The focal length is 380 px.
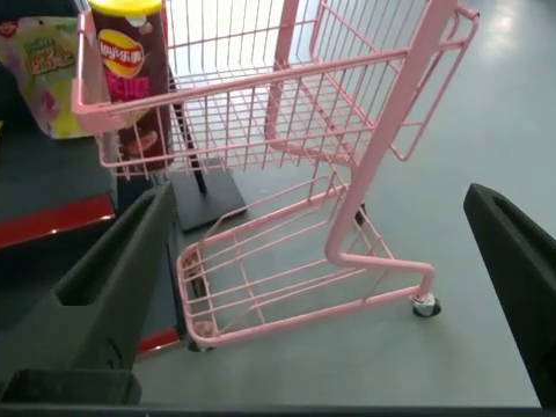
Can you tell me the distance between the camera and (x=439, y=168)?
1.415m

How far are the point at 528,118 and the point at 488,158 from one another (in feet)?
1.152

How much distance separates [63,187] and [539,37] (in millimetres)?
2471

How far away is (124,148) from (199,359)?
2.166 feet

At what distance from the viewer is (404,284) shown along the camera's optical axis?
107.1cm

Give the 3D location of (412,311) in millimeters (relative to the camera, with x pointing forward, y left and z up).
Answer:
(1044, -376, -286)

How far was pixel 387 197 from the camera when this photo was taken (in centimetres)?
132.6

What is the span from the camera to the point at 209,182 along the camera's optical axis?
52.14 inches

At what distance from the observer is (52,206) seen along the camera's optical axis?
61.2cm

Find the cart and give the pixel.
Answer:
(383, 70)

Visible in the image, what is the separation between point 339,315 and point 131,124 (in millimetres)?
795

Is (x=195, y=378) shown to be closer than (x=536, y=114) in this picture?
Yes

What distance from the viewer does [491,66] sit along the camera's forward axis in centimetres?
185.7

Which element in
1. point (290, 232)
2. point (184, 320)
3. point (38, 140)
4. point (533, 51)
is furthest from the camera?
point (533, 51)

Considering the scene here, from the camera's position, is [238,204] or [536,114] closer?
[238,204]

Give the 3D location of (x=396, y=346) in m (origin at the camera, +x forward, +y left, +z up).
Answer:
(0.982, -0.311, -0.363)

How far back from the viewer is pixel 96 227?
66.6 centimetres

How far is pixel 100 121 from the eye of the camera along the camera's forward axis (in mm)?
406
